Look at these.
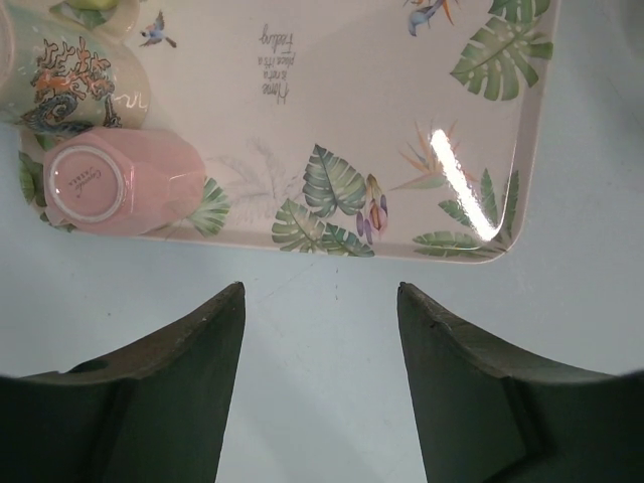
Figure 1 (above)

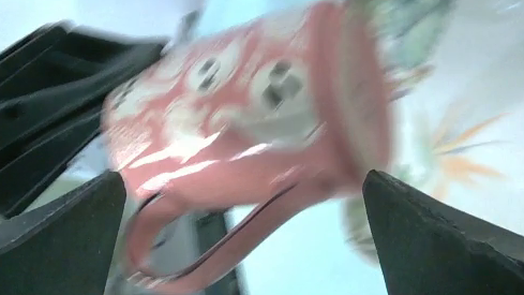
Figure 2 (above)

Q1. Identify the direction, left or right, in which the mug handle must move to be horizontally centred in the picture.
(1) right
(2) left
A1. (1) right

